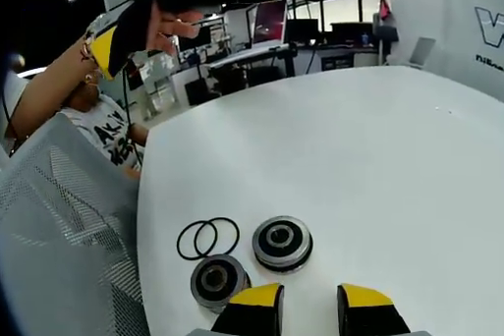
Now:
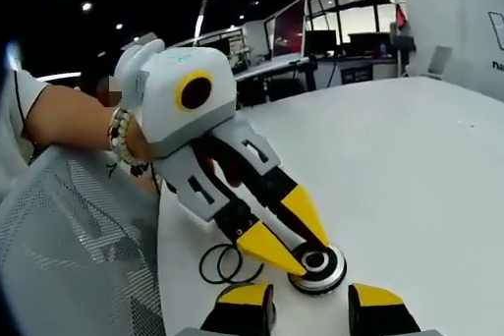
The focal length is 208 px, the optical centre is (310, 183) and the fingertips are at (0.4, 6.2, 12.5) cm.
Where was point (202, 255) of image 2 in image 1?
[180, 232]
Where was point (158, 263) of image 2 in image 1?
[138, 247]
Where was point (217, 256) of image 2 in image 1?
[194, 233]
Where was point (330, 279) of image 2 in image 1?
[294, 255]
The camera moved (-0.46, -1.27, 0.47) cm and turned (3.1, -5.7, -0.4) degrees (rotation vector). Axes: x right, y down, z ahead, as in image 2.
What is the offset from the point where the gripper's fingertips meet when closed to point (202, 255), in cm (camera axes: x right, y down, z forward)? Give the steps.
Match in image 1: (180, 232)
Lens distortion: too large to triangulate
Depth by eye ≈ 17.1 cm
Right of the camera ≈ -10.3 cm
Down from the camera ≈ 6.9 cm
Offset = (right, down, depth) - fingertips = (-10.3, 6.9, 17.1) - (0.4, 6.2, 12.5) = (-10.7, 0.7, 4.6) cm
If I closed now, would that point be between the fingertips? no
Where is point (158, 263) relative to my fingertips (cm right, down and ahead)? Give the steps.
Match in image 1: (138, 247)
Lens distortion: too large to triangulate
Depth by eye ≈ 16.3 cm
Right of the camera ≈ -15.9 cm
Down from the camera ≈ 8.4 cm
Offset = (right, down, depth) - fingertips = (-15.9, 8.4, 16.3) - (0.4, 6.2, 12.5) = (-16.3, 2.2, 3.8) cm
If I closed now, would that point be between the fingertips? no
